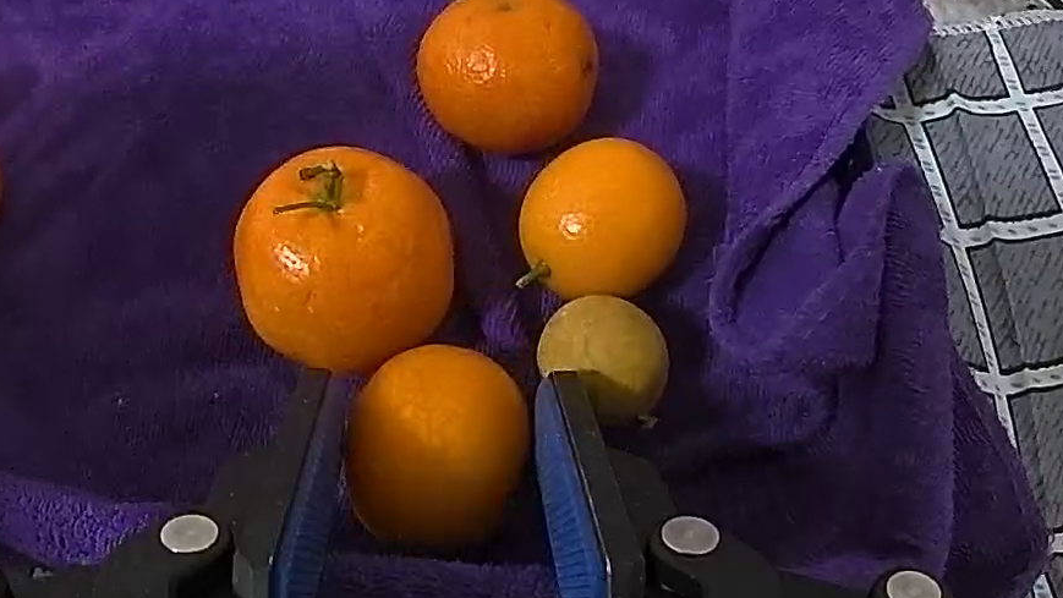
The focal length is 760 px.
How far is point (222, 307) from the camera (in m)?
0.165
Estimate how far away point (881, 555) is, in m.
0.089
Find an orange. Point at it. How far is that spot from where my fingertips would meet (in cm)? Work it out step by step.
Where the fingertips would meet: pixel (444, 410), depth ≈ 12.9 cm
Orange: pixel (339, 243), depth ≈ 13.1 cm
Forward = object depth - fingertip depth = 13.1 - 12.9 = 0.2 cm
Right of the fingertips ≈ -1.8 cm
Down from the fingertips ≈ -2.9 cm
Total distance = sqrt(forward^2 + right^2 + down^2) = sqrt(0.2^2 + (-1.8)^2 + (-2.9)^2) = 3.4 cm
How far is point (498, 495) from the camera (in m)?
0.111
